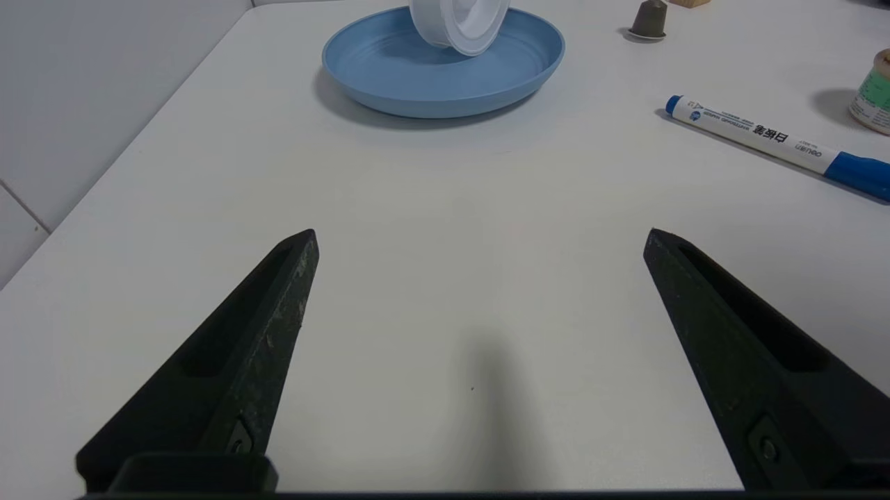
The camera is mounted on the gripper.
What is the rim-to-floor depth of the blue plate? Approx. 2.2 centimeters.
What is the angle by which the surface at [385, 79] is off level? Approx. 3 degrees.
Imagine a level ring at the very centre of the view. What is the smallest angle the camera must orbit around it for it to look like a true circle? Approx. 45 degrees.
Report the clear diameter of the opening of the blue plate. Approx. 18.4 centimeters.
